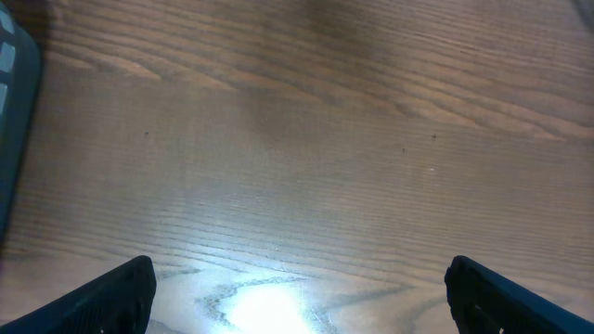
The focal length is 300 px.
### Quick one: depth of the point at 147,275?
95 millimeters

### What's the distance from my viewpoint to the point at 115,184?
290 millimeters

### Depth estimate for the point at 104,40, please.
290 millimeters

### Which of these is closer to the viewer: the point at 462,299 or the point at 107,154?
the point at 462,299

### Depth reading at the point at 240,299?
303 millimeters

